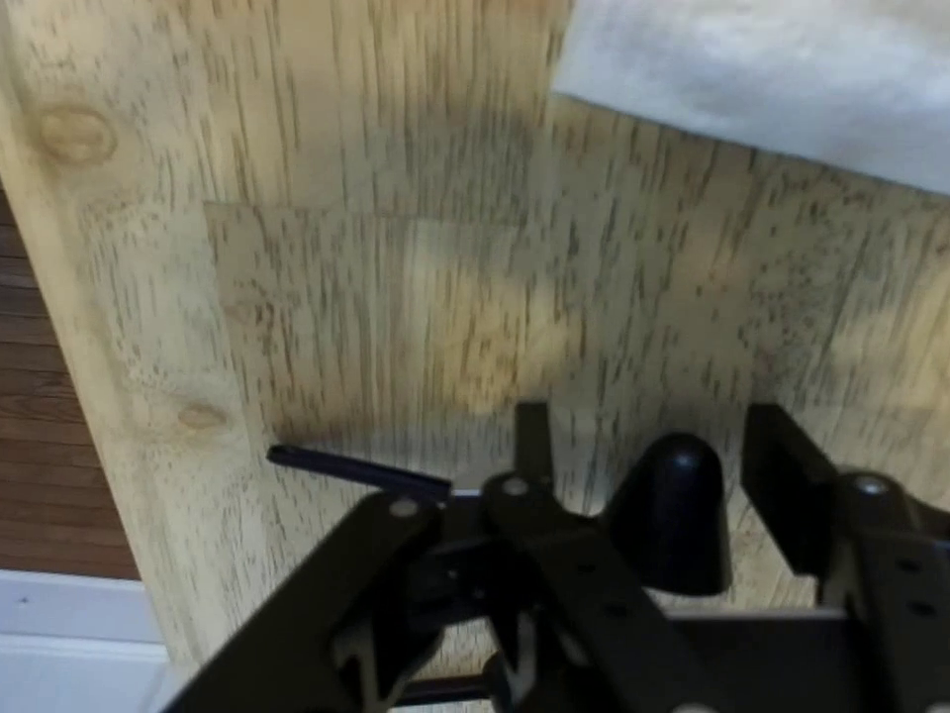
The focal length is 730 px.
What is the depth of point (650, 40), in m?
0.123
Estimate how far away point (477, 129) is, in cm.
13.3
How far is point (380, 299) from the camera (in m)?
0.153
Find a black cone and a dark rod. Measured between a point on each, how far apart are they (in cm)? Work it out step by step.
Black cone: at (661, 521), depth: about 15.9 cm
Dark rod: at (344, 466), depth: about 17.6 cm
Difference in the image plane: about 7.4 cm
Depth difference = 17.6 - 15.9 = 1.7 cm
Straight-line distance = sqrt(difference in the image plane^2 + depth difference^2) = sqrt(7.4^2 + 1.7^2) = 7.6 cm
